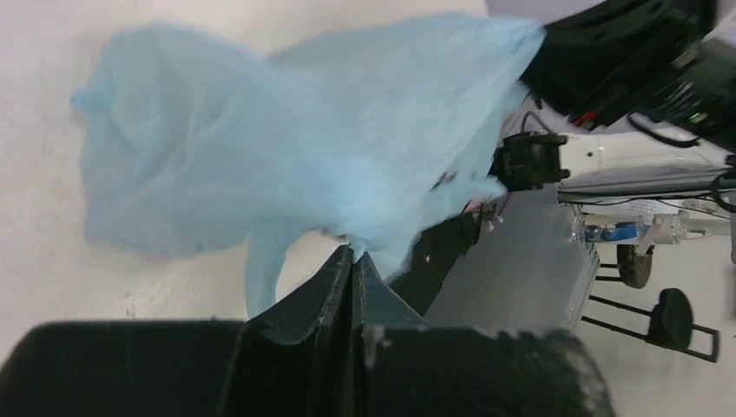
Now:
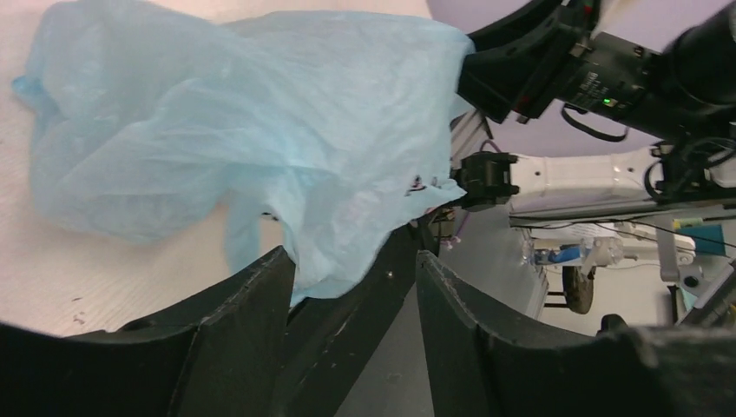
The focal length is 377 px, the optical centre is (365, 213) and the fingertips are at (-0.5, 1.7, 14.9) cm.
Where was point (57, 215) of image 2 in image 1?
[111, 232]
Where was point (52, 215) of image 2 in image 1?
[106, 231]
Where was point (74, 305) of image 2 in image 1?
[125, 299]
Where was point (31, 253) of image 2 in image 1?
[85, 254]
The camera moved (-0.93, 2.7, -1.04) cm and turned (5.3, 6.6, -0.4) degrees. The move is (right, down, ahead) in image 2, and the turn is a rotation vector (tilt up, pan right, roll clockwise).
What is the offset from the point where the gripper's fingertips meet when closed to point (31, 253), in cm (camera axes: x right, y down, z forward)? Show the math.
Same point in image 1: (85, 254)
Lens distortion: small
Corrected for the turn = (85, 254) rotated by (-5.3, -6.6, 0.4) degrees = (5, 294)
Shift in y = 294 - 253 = 41 px
Pixels from centre = 294 - 213 = 81 px
Depth = (focal length × move down - pixels from centre × move ahead) / shift = (377 × 2.7 - 81 × (-1.04)) / 41 = (1017.9 - (-84.24)) / 41 = 1102.14 / 41 = 26.9 cm
Right of the camera ≈ -24.3 cm
Down from the camera ≈ 2.9 cm
From the fingertips = (right, down, depth) - fingertips = (-24.3, 2.9, 26.9) - (-0.5, 1.7, 14.9) = (-23.8, 1.2, 12.0) cm
Is that point where the fingertips would close? no
